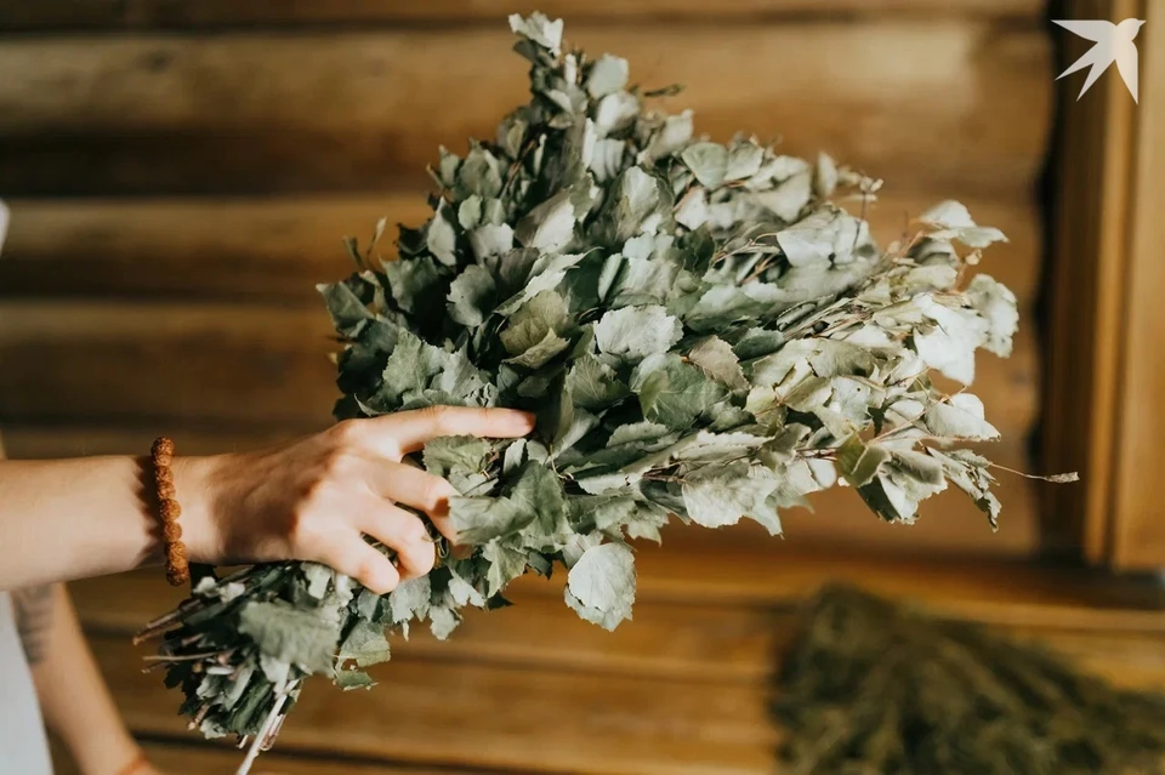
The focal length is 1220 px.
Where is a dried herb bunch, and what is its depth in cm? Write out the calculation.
Position in the image: (618, 371)
Edges: (151, 626), (964, 208)
Size in pixels = sqrt((964 - 151)^2 + (626 - 208)^2) = 914 px
True size ≈ 44.0 cm
Distance = focal length * true size / size in pixels = 1220 * 44.0 / 914 = 58.7 cm
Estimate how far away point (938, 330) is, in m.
0.61
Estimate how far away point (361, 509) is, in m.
0.54
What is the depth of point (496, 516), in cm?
53.3
